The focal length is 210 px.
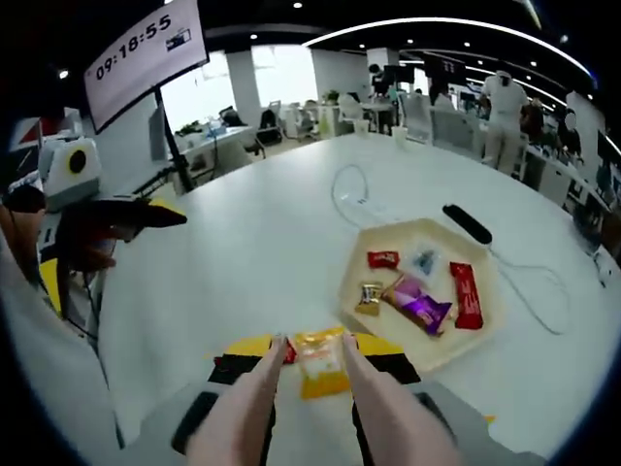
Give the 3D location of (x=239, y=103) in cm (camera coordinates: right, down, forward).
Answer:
(-171.5, -312.6, 371.1)

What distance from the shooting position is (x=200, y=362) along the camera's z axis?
0.586 feet

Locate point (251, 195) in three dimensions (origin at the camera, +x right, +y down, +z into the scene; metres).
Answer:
(-0.154, -0.110, 0.483)

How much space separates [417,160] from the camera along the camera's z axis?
573 millimetres

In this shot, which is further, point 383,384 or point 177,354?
point 177,354

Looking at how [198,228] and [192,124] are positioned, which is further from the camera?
[192,124]

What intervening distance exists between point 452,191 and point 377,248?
0.982ft

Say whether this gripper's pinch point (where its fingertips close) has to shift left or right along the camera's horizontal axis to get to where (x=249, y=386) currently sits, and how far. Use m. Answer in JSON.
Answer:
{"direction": "left", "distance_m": 0.034}

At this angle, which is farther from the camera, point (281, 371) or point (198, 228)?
point (198, 228)

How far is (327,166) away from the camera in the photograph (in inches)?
22.68

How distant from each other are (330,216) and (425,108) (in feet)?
6.299

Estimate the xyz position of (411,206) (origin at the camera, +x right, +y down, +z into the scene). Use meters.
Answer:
(0.191, -0.066, 0.367)

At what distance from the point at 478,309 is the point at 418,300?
0.268 ft

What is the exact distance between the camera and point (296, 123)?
3994mm

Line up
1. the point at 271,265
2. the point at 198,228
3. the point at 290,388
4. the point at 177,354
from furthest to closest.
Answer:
the point at 198,228 → the point at 271,265 → the point at 177,354 → the point at 290,388

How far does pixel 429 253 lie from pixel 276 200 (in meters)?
0.328

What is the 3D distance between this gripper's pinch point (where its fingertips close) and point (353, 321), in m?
0.094

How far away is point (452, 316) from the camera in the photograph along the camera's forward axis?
0.577ft

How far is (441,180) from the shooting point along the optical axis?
0.452 metres

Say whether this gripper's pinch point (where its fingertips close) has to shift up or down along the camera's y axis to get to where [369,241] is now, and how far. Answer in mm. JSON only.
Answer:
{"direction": "up", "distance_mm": 54}

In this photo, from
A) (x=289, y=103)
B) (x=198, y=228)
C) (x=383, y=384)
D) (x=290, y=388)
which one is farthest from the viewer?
(x=289, y=103)

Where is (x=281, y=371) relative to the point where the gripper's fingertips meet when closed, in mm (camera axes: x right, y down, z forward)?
(-43, 75, 45)

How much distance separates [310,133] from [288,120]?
2.178ft

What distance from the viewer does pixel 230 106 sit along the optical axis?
3.609 metres

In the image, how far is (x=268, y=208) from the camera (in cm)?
42.1

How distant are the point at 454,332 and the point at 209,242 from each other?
0.410 meters

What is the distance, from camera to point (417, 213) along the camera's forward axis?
34.9 centimetres
